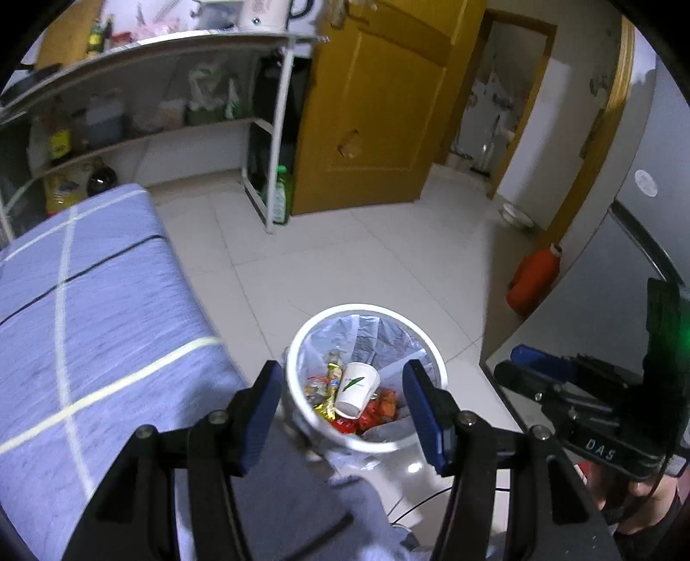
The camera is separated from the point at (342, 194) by 1.137m.
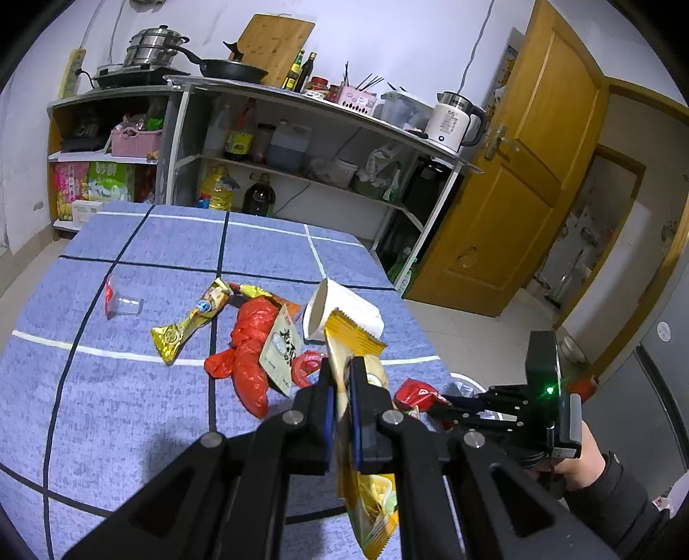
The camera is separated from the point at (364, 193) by 1.157m.
